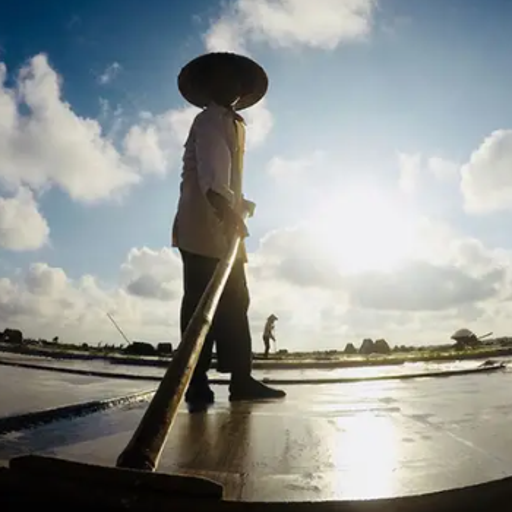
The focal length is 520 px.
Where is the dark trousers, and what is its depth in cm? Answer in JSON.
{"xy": [223, 318], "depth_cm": 250.2}
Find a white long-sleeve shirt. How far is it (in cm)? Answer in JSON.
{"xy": [206, 177], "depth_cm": 233.5}
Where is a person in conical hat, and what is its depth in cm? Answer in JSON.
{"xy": [218, 217], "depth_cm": 236.0}
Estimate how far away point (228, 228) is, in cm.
237.2
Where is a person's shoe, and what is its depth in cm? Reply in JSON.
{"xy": [253, 391], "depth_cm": 248.4}
